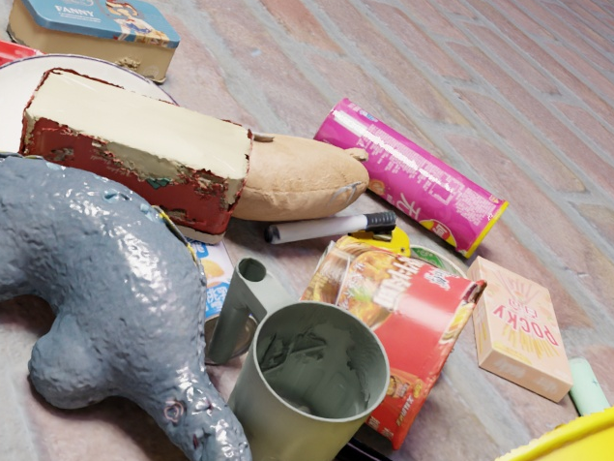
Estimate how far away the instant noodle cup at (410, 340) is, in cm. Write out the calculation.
Opposite edges: (480, 280), (393, 447)
Physical size parallel to the image plane: about 13.8 cm
Size in pixels = sqrt((480 - 393)^2 + (447 - 280)^2) = 188 px
Focal length: about 890 px
Depth = focal length * physical size / size in pixels = 890 * 13.8 / 188 = 65.3 cm
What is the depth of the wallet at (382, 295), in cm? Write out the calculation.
Opposite edges: (318, 262), (453, 316)
Physical size parallel to the image plane: about 12.6 cm
Size in pixels = sqrt((453 - 318)^2 + (316 - 262)^2) = 145 px
Depth = focal length * physical size / size in pixels = 890 * 12.6 / 145 = 77.3 cm
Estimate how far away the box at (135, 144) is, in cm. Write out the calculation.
Opposite edges: (34, 92), (240, 192)
Physical size parallel to the image plane: about 17.1 cm
Size in pixels = sqrt((240 - 34)^2 + (192 - 92)^2) = 229 px
Depth = focal length * physical size / size in pixels = 890 * 17.1 / 229 = 66.5 cm
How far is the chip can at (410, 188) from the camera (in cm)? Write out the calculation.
Opposite edges: (325, 117), (489, 231)
Physical size parallel to the image plane: about 21.6 cm
Size in pixels = sqrt((489 - 325)^2 + (231 - 117)^2) = 200 px
Depth = focal length * physical size / size in pixels = 890 * 21.6 / 200 = 96.1 cm
